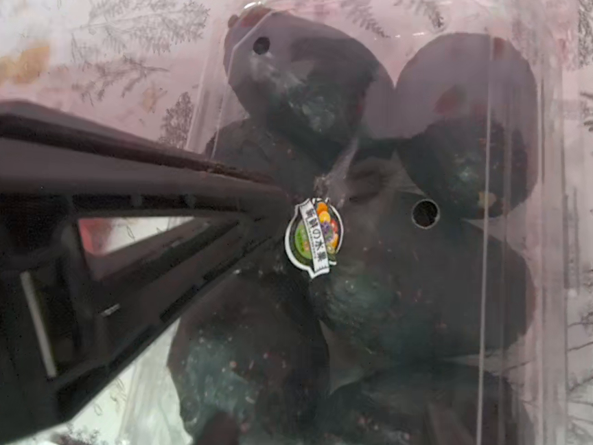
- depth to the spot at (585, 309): 19 centimetres.
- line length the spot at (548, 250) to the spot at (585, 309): 3 centimetres.
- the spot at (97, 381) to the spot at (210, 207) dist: 5 centimetres.
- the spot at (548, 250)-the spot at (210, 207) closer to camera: The spot at (210, 207).
